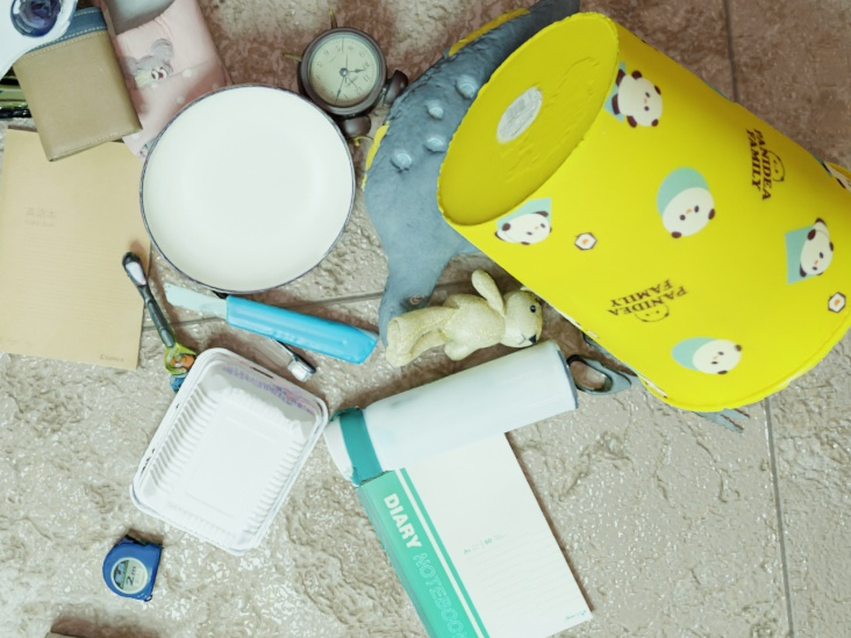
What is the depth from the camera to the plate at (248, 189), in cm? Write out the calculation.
Edge pixels: (139, 189), (355, 189)
Actual size across the line of sight ≈ 19.2 cm
Size in the image = 355 − 139 = 216 px
Focal length ≈ 1070 px
Depth = focal length × actual size ÷ size in the image = 1070 × 19.2 ÷ 216 = 95.1 cm
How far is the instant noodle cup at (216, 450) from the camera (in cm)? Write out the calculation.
Edge pixels: (267, 369), (182, 531)
Actual size across the line of sight ≈ 16.8 cm
Size in the image = √((267 − 182)² + (531 − 369)²) = 183 px
Depth = focal length × actual size ÷ size in the image = 1070 × 16.8 ÷ 183 = 98.2 cm
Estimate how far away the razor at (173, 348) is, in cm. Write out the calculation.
Edge pixels: (128, 251), (181, 385)
Actual size across the line of sight ≈ 13.4 cm
Size in the image = √((181 − 128)² + (385 − 251)²) = 144 px
Depth = focal length × actual size ÷ size in the image = 1070 × 13.4 ÷ 144 = 99.6 cm
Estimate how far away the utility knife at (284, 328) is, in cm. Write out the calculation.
Edge pixels: (163, 287), (374, 350)
Actual size across the line of sight ≈ 20.2 cm
Size in the image = √((374 − 163)² + (350 − 287)²) = 220 px
Depth = focal length × actual size ÷ size in the image = 1070 × 20.2 ÷ 220 = 98.2 cm
